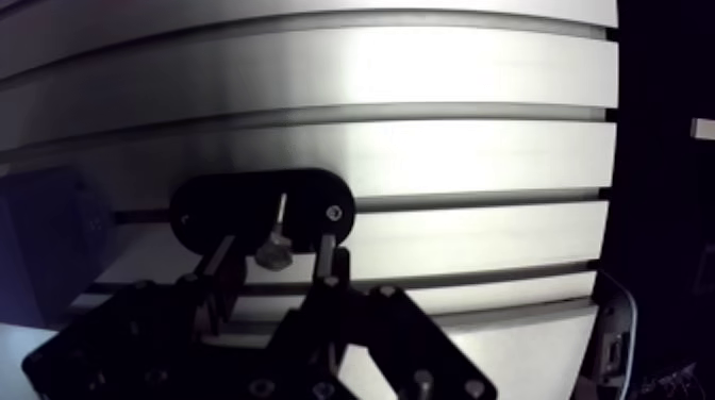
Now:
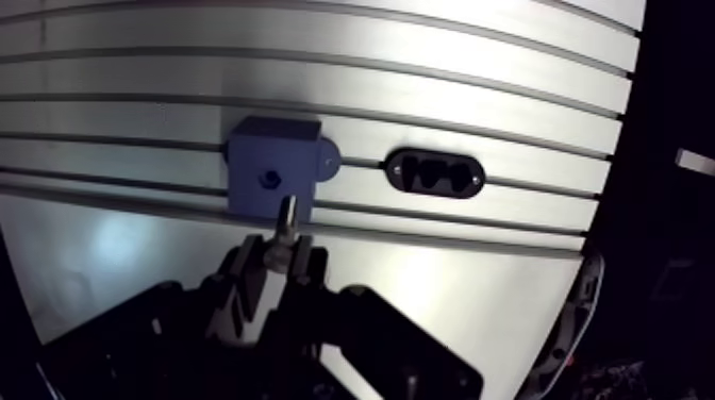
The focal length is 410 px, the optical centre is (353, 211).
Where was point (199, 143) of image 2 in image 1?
out of view
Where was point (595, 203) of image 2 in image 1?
[604, 209]
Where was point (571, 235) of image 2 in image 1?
[570, 273]
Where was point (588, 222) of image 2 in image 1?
[599, 244]
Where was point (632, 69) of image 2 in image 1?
out of view
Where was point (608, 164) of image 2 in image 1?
[612, 131]
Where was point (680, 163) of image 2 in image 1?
[697, 134]
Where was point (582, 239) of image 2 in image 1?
[593, 275]
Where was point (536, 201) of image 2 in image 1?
[485, 227]
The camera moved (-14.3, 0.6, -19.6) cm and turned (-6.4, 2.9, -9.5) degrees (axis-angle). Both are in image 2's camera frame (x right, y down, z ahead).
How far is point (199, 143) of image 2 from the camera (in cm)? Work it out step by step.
Same point in image 1: out of view, so can't triangulate
Depth by eye ~ 40.4 cm
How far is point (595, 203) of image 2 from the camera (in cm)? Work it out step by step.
Same point in image 1: (604, 209)
Lens distortion: too large to triangulate
Depth by eye ~ 42.7 cm
